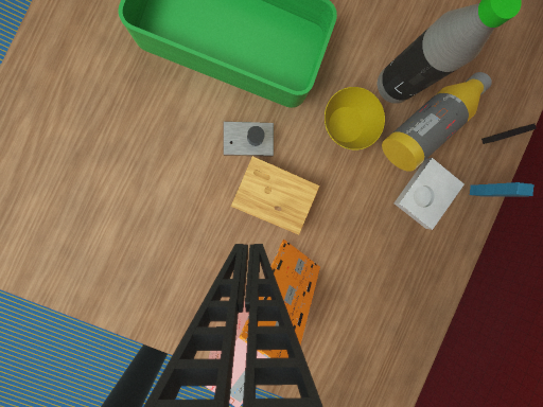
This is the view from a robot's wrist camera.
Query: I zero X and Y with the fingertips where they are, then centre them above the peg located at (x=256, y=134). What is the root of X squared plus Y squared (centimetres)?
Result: 11 centimeters
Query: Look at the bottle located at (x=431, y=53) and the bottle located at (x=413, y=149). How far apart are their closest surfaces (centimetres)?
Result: 2 centimeters
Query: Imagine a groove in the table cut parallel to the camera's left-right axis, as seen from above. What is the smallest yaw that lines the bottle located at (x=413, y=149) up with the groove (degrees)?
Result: 41 degrees
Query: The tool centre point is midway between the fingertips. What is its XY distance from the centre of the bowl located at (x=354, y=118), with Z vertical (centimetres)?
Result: 20 centimeters
